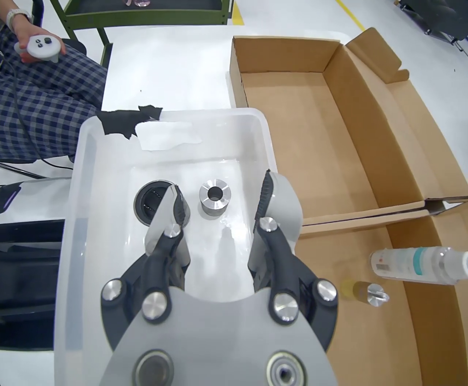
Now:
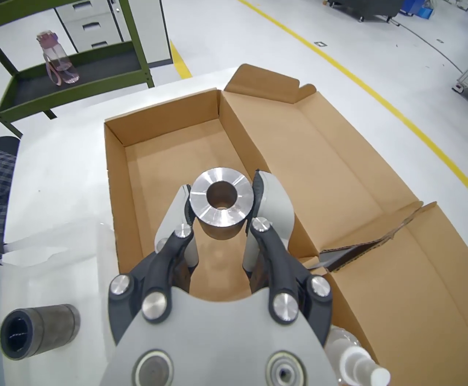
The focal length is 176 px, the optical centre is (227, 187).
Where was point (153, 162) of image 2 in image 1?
[260, 95]
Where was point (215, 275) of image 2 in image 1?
[314, 205]
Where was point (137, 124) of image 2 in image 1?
[257, 52]
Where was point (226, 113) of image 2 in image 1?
[341, 69]
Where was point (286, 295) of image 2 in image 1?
on the gripper
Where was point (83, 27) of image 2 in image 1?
out of view
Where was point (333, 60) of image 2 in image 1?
hidden
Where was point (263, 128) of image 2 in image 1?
[377, 92]
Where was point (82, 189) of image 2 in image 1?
[189, 100]
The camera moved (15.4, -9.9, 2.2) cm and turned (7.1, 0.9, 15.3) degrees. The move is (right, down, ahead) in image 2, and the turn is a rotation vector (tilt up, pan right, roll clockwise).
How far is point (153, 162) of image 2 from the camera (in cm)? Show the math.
Match in image 1: (260, 95)
Lens distortion: small
Corrected for the turn = (260, 95) rotated by (-7.1, -0.9, -15.3) degrees = (234, 116)
Shift in x = 234 - 153 = 81 px
Pixels from centre = 234 - 227 = 7 px
Depth = (focal length * move right - pixels from centre * move ahead) / shift = (176 * 15.4 - 7 * 2.2) / 81 = (2710.4 - 15.4) / 81 = 2695 / 81 = 33.3 cm
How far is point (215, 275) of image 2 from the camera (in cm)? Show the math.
Match in image 1: (314, 205)
Lens distortion: small
Corrected for the turn = (314, 205) rotated by (-7.1, -0.9, -15.3) degrees = (316, 203)
Shift in x = 316 - 215 = 101 px
Pixels from centre = 316 - 227 = 89 px
Depth = (focal length * move right - pixels from centre * move ahead) / shift = (176 * 15.4 - 89 * 2.2) / 101 = (2710.4 - 195.8) / 101 = 2514.6 / 101 = 24.9 cm
